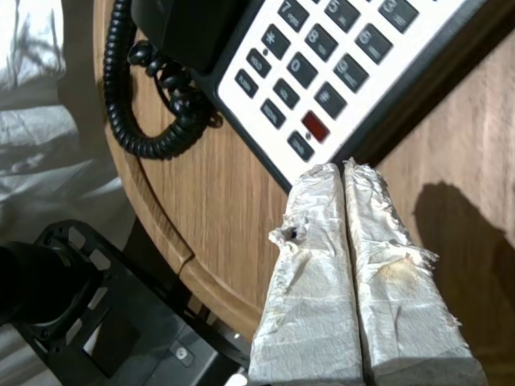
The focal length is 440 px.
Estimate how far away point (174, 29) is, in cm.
20.9
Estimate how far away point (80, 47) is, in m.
0.446
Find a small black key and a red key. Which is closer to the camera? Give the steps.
Small black key: at (399, 13), depth ≈ 17.0 cm
Red key: at (311, 121), depth ≈ 20.2 cm
Depths: 17.0 < 20.2
Closer to the camera: small black key
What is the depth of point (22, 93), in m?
0.444
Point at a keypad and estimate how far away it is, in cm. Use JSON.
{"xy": [320, 40], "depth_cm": 19.2}
